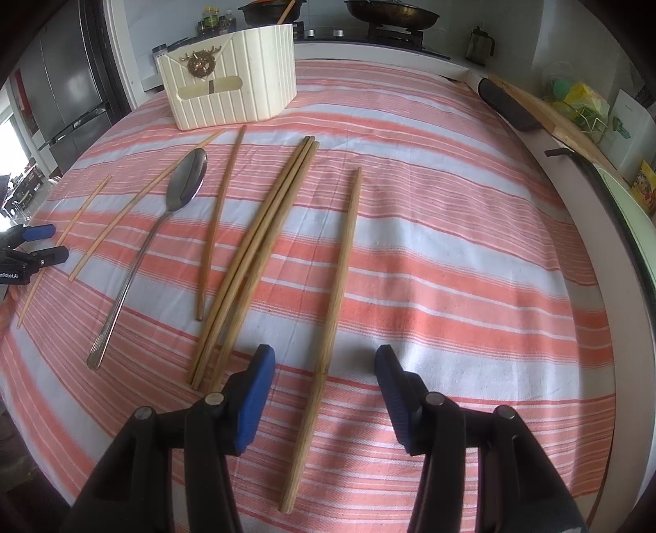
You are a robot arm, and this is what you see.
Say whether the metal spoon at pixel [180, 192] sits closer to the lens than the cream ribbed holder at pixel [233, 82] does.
yes
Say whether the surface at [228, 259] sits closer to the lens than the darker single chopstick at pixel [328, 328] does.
no
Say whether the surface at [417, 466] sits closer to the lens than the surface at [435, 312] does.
yes
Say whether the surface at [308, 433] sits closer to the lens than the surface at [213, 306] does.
yes
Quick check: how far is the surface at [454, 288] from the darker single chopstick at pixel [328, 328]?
roughly 0.080 metres
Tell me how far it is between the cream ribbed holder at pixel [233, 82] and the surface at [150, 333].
roughly 0.272 metres
